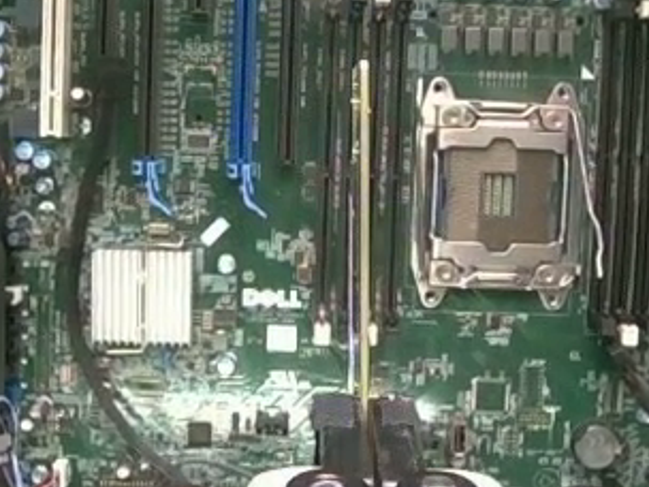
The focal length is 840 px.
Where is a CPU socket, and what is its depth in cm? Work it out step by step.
Pixel: (498, 189)
Edge pixels: (495, 289), (501, 103)
Apparent span = sqrt((501 - 495)**2 + (289 - 103)**2) = 186 px
True span ~ 8.3 cm
Distance = focal length * true span / apparent span = 840 * 8.3 / 186 = 37.5 cm
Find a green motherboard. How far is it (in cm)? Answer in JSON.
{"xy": [285, 11], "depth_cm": 37.0}
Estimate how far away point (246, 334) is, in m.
0.381
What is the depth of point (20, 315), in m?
0.377
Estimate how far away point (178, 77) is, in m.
0.375
